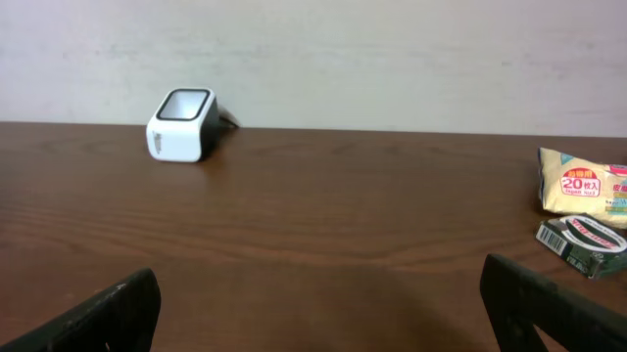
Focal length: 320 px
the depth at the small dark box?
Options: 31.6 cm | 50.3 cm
31.6 cm
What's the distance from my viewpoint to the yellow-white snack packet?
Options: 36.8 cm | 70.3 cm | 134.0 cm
36.8 cm
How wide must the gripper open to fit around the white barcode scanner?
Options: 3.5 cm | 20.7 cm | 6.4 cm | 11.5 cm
11.5 cm
